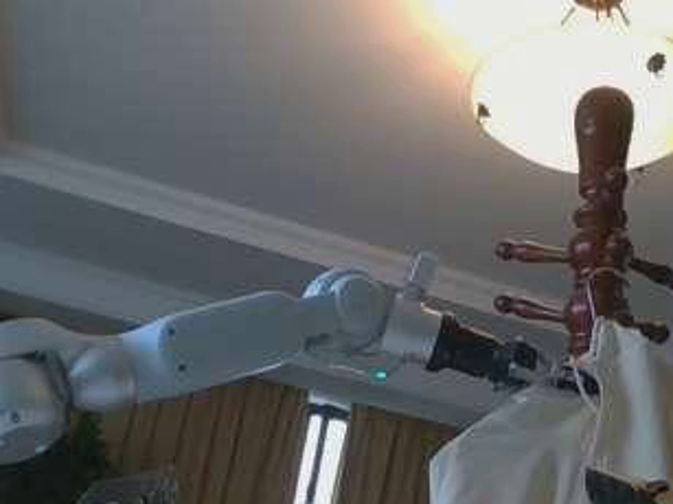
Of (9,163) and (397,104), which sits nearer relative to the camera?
(397,104)

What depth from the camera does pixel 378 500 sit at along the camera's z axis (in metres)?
5.236

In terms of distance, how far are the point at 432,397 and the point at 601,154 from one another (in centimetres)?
391.6

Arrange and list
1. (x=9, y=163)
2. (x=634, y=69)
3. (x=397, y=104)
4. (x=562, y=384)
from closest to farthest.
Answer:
(x=562, y=384) < (x=634, y=69) < (x=397, y=104) < (x=9, y=163)

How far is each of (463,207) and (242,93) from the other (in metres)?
1.028

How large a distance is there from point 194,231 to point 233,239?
0.602ft

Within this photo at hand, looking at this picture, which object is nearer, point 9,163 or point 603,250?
point 603,250

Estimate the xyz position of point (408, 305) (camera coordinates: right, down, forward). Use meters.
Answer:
(0.079, 0.059, 0.929)

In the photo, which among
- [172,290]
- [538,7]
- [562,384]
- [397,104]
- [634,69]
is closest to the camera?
[562,384]

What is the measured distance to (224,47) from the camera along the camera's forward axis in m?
2.806

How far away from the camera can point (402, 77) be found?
9.098 ft

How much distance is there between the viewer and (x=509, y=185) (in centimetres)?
326.5

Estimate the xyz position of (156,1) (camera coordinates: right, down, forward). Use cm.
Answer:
(-54.8, -76.6, 264.8)

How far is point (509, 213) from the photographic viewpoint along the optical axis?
3.469 metres

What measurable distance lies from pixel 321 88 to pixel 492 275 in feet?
5.007

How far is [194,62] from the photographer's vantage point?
2.919m

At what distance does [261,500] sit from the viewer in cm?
503.5

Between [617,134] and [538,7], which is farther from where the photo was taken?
[538,7]

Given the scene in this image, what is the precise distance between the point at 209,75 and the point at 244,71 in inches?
5.72

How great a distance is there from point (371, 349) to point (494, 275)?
319.5cm

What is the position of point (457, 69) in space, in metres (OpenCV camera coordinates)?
(0.372, -0.562, 2.663)

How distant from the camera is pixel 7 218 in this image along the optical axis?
164.61 inches

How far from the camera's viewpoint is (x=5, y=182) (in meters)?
3.827
